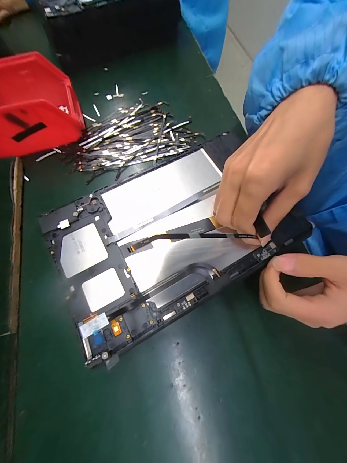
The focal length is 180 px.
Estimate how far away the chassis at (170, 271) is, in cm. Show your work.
Edges: (86, 365), (308, 221)
True size: about 26.6 cm
Size in the image = sqrt((308 - 86)^2 + (365 - 221)^2) = 265 px
Depth = focal length * true size / size in the image = 180 * 26.6 / 265 = 18.1 cm
